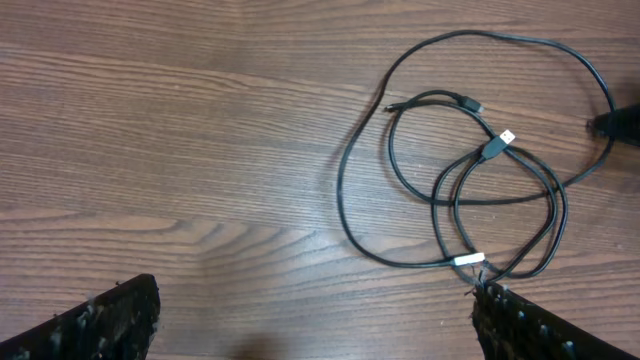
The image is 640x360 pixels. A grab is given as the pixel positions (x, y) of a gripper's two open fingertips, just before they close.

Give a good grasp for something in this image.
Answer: [[474, 140], [495, 168]]

